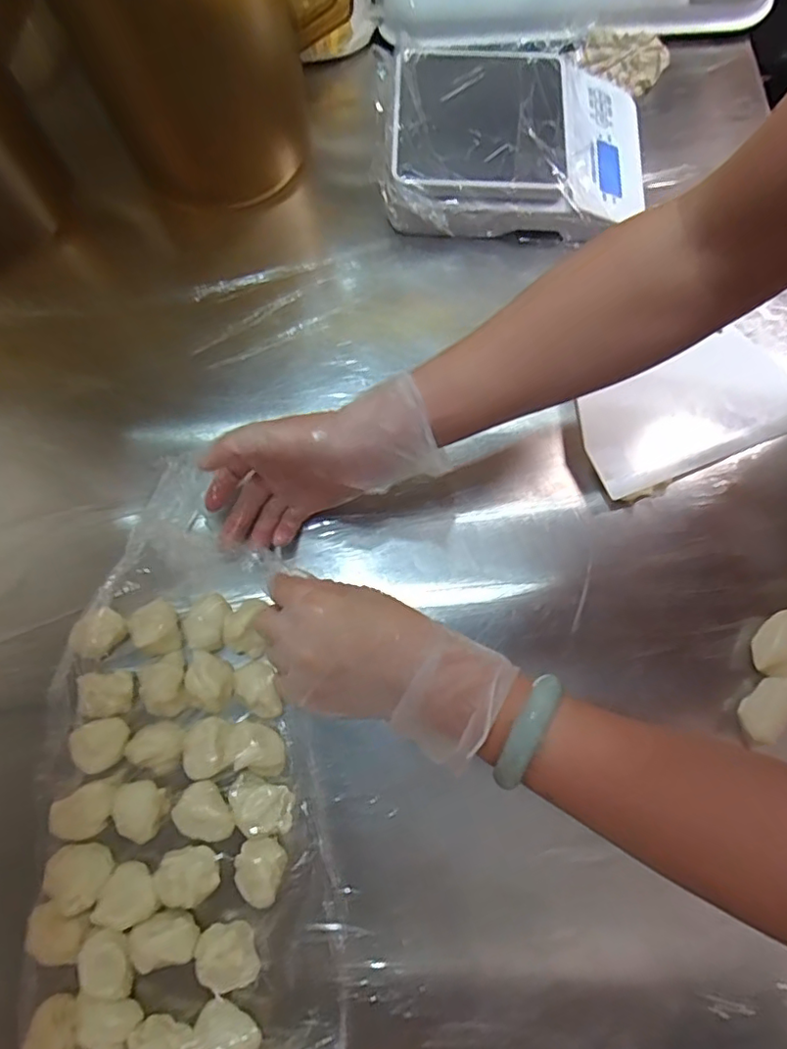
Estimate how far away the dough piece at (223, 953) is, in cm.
35.4
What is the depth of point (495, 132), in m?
0.478
